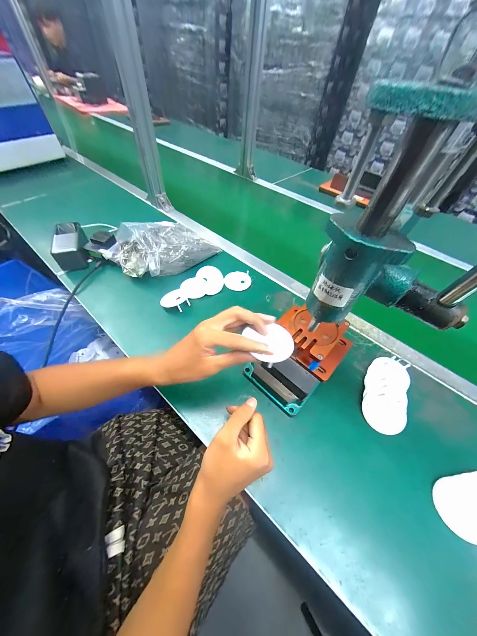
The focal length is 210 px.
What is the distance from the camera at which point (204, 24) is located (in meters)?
1.21

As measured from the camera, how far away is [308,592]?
0.70 m

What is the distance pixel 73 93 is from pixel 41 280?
126.7 cm

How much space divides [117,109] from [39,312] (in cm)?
123.2

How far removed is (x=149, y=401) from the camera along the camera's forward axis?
2.043 feet

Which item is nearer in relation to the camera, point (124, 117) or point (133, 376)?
point (133, 376)

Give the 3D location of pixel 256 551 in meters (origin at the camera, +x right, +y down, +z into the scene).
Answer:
(0.070, 0.891, 0.810)

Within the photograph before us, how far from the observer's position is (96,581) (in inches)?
10.40

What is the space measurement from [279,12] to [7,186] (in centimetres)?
177.8

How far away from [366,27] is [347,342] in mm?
2328

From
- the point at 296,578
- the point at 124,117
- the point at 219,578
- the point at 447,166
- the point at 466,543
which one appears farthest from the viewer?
the point at 124,117

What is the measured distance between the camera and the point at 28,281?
1.16 meters

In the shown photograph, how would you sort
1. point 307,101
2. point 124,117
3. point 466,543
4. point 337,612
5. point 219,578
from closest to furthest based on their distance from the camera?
point 466,543 < point 219,578 < point 337,612 < point 124,117 < point 307,101

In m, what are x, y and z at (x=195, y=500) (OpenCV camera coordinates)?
(-0.049, 0.209, 0.244)

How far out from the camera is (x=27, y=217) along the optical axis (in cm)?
69.3

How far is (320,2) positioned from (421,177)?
7.246 ft

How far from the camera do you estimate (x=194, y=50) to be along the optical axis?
1.48 metres

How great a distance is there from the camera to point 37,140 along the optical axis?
73.7 cm

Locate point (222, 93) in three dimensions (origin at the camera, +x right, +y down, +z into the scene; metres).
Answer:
(-0.144, -2.014, 1.905)

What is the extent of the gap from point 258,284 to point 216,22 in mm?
1853

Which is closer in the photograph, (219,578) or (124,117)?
(219,578)

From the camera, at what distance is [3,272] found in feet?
3.61

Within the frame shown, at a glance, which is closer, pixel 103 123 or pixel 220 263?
pixel 220 263
